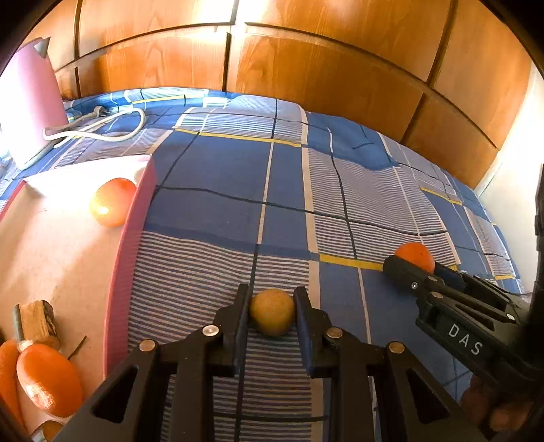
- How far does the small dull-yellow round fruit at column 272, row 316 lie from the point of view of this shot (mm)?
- Around 101 millimeters
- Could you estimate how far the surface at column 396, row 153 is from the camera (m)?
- Around 0.298 meters
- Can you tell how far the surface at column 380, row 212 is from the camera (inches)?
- Around 7.8 inches
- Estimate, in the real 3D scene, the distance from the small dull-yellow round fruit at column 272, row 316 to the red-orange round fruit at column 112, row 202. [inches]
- Around 5.0 inches
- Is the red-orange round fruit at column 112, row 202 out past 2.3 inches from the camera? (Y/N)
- Y
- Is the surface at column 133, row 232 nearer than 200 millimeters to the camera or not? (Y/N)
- Y
